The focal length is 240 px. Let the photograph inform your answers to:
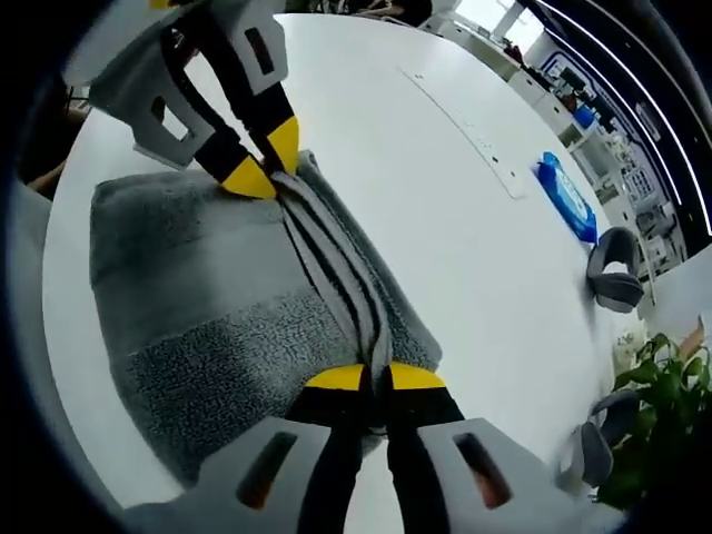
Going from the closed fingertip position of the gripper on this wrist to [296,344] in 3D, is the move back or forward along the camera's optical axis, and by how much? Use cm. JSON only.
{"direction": "back", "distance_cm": 2.2}

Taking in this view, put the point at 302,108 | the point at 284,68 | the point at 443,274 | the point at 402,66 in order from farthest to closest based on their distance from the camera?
the point at 402,66
the point at 302,108
the point at 443,274
the point at 284,68

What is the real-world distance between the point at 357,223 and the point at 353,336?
73 millimetres

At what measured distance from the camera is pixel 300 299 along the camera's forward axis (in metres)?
0.12

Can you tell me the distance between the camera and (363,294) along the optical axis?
12.9cm

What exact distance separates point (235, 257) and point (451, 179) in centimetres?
20.1

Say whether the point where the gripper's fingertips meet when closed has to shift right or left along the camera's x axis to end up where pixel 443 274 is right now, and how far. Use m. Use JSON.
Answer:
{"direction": "right", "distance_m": 0.045}

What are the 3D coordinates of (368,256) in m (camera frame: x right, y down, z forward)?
(0.000, -0.002, 0.147)

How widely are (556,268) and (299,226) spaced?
11.72 inches

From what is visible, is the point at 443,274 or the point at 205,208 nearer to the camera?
the point at 205,208

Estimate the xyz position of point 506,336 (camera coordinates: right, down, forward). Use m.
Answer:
(0.119, 0.066, 0.169)

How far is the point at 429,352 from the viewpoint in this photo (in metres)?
0.13

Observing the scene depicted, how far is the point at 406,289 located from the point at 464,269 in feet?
0.19

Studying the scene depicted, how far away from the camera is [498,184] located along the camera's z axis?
243 mm

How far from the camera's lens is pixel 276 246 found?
0.406 feet

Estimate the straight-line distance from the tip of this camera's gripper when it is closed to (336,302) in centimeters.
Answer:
4.3

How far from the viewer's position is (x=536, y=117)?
511mm

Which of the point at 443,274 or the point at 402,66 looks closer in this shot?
the point at 443,274

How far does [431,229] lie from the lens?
0.598 feet

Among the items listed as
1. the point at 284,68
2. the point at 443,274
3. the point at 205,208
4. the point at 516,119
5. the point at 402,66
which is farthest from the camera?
the point at 516,119

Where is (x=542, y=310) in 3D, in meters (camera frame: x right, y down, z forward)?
(0.183, 0.054, 0.195)

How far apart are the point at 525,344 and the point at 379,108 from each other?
0.951ft

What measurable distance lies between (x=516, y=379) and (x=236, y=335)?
8.47 inches

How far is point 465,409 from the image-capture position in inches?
5.39

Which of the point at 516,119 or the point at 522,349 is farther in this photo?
the point at 516,119

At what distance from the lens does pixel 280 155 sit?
117 millimetres

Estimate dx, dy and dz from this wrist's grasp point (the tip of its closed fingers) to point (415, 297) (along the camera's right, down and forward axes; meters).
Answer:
(0.021, -0.029, 0.029)
